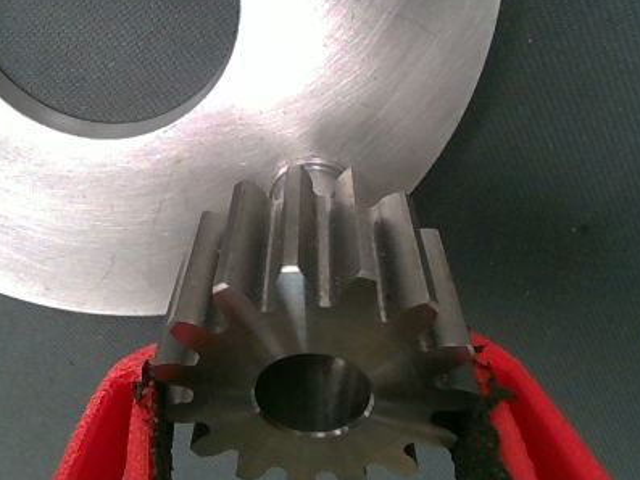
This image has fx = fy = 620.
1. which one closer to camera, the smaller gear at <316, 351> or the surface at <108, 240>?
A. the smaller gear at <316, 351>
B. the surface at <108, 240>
A
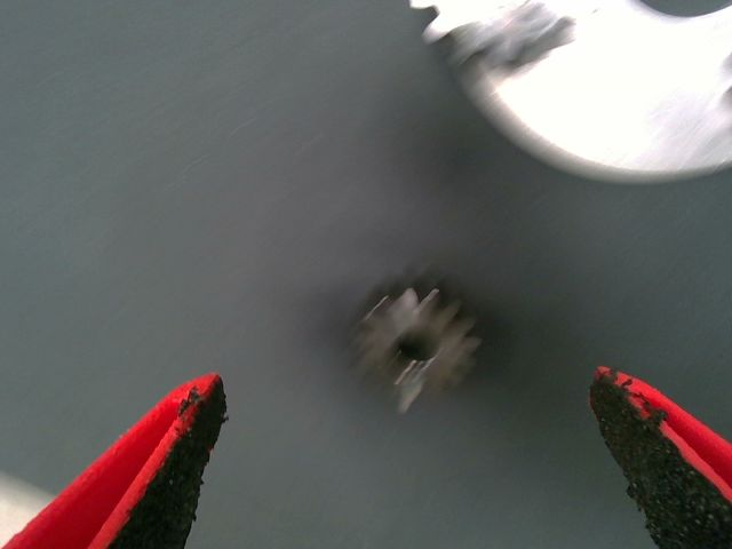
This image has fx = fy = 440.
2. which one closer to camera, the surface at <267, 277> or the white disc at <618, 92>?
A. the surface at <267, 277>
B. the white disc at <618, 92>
B
